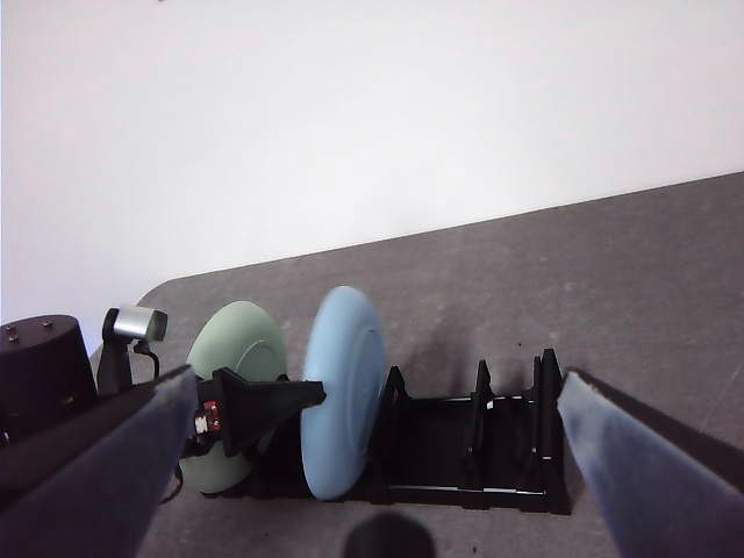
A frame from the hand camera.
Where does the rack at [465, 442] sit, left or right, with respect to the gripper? right
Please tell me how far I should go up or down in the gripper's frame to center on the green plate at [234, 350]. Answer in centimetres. down 18.0
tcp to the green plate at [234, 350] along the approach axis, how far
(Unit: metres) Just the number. 0.337
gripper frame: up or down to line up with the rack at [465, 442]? down
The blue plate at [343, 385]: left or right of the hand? left
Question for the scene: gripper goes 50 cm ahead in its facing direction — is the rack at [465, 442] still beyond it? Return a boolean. False
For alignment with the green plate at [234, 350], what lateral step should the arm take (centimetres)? left 14.3
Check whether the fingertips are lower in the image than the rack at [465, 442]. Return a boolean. False
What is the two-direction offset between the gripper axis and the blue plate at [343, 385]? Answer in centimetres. left 3.1, then down 17.3
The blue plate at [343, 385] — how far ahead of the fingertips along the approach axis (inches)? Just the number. 10.4
